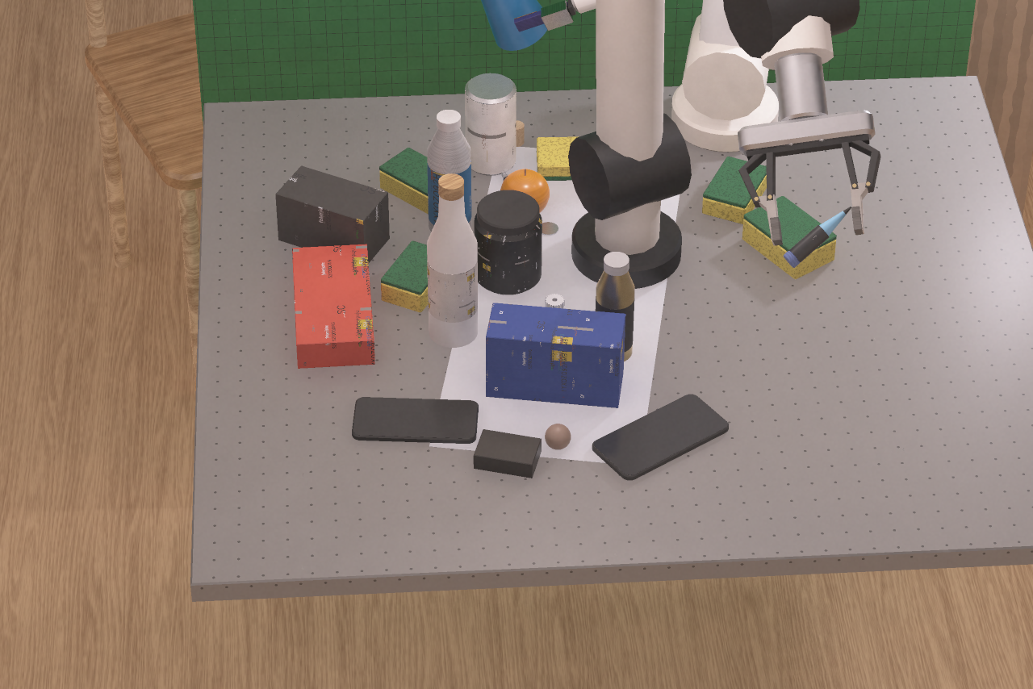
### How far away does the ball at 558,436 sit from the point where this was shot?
3.32 metres.

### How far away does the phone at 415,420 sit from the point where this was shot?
3.36 metres.

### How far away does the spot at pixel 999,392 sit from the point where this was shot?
3.42 metres.

